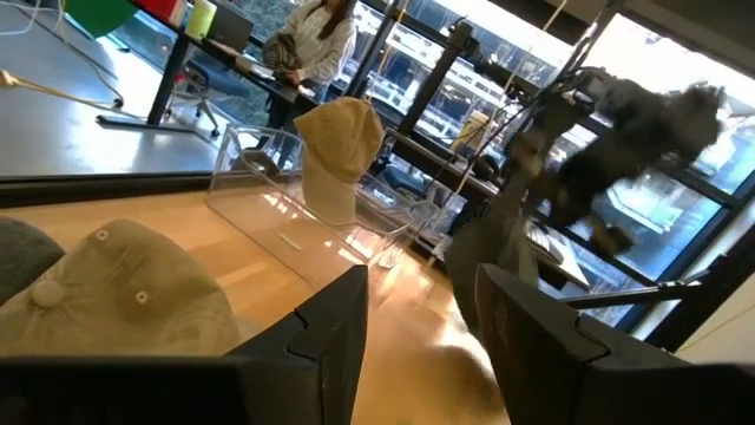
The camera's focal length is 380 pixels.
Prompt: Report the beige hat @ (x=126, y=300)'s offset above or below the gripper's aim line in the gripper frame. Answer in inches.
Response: down: 3.5 in

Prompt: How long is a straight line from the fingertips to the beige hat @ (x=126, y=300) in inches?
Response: 9.5 in

